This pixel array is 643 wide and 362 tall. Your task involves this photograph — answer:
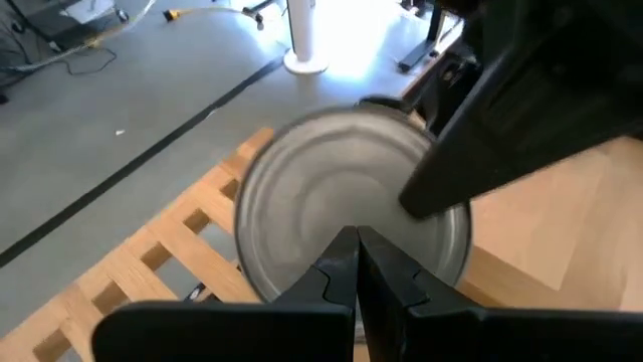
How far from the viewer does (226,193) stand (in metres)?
0.19

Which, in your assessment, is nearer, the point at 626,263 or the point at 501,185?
the point at 501,185

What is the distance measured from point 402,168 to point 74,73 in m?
2.52

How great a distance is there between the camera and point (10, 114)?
5.796ft

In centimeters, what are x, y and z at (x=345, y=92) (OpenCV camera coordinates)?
(11.3, -50.2, 177.5)

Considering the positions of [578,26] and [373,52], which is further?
[373,52]

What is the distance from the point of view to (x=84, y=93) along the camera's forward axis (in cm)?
185.7

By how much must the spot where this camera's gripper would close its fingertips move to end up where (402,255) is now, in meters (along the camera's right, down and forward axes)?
(0.009, -0.001, -0.029)

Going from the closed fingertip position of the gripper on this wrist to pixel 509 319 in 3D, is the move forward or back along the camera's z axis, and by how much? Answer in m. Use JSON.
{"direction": "back", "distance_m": 0.076}

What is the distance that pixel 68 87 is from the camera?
1895 mm

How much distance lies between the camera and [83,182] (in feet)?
4.78

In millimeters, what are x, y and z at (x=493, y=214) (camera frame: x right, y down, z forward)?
(189, 34, 361)

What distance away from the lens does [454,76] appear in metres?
0.16

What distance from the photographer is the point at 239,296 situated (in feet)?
0.50

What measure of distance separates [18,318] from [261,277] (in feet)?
4.81

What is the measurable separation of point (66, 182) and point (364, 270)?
1813 mm

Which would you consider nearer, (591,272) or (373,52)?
(591,272)

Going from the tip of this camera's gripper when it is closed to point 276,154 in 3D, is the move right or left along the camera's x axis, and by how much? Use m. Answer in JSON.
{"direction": "left", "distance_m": 0.028}

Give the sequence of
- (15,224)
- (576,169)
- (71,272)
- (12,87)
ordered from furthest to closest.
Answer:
1. (12,87)
2. (15,224)
3. (71,272)
4. (576,169)

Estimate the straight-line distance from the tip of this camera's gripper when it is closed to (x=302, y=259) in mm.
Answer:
24

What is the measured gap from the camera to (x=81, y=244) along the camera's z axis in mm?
1263

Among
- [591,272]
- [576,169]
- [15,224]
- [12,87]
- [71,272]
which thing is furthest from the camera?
[12,87]

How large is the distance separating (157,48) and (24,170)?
1.06m

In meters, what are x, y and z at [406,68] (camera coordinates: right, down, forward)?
(0.469, -0.659, 1.855)

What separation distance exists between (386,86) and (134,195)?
4.466 ft

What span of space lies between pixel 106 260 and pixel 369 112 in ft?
0.50

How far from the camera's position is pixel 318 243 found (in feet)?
0.40
